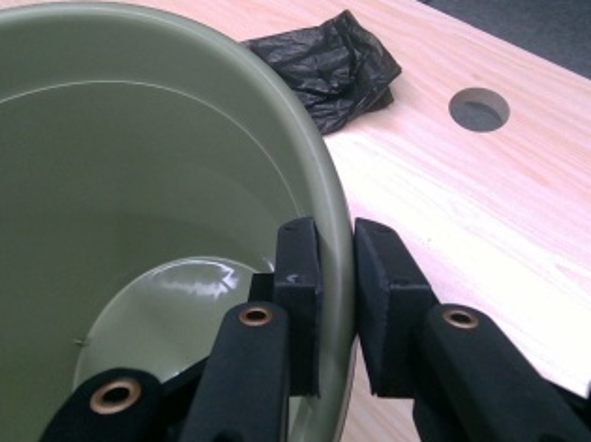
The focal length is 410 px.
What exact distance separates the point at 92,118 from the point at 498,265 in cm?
27.2

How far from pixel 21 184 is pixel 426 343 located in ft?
0.658

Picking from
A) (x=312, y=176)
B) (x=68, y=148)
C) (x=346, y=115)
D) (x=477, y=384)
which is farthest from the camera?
(x=346, y=115)

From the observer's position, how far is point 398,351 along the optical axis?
2.94 inches

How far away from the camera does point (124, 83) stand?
0.178m

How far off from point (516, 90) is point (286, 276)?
365 mm

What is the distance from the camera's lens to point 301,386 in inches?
3.03

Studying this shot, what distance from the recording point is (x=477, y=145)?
0.337 metres

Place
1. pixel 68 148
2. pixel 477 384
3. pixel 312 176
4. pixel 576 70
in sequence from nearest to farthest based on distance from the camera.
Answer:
pixel 477 384, pixel 312 176, pixel 68 148, pixel 576 70

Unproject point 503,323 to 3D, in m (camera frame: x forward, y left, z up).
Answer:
(0.274, -0.140, -0.069)

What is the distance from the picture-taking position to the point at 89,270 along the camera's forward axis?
0.219m

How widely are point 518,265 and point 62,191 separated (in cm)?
29.2

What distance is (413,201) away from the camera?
0.320m

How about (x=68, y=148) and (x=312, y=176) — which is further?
(x=68, y=148)

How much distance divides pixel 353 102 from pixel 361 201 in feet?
0.316

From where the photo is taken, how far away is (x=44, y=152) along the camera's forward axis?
0.190m

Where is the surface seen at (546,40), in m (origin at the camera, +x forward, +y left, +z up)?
(1.235, -0.764, 0.551)

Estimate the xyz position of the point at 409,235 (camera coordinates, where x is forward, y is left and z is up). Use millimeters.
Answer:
(307, -86, -11)

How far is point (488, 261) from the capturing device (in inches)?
11.54

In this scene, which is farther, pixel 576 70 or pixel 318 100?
pixel 576 70

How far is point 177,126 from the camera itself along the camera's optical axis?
0.611 ft

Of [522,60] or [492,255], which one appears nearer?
[492,255]

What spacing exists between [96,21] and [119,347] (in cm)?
15.9
